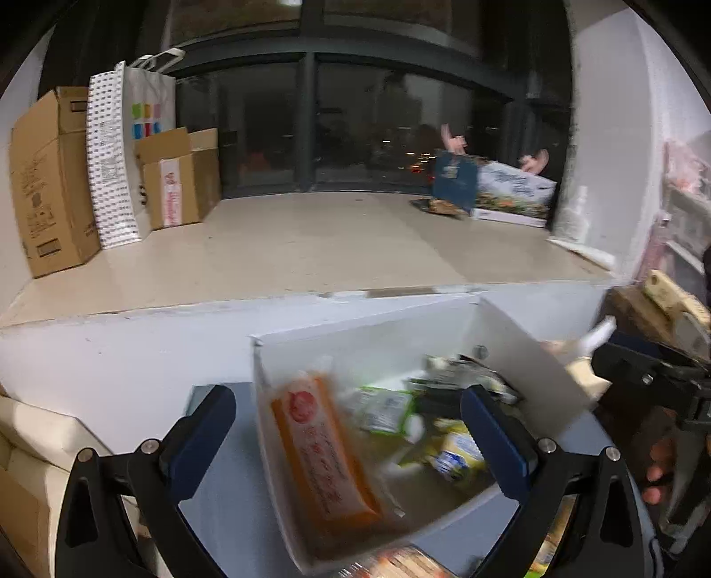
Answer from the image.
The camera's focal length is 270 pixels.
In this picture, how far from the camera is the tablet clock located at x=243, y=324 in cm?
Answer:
I don't see the tablet clock anywhere in the frame.
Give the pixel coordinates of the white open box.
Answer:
x=525, y=351
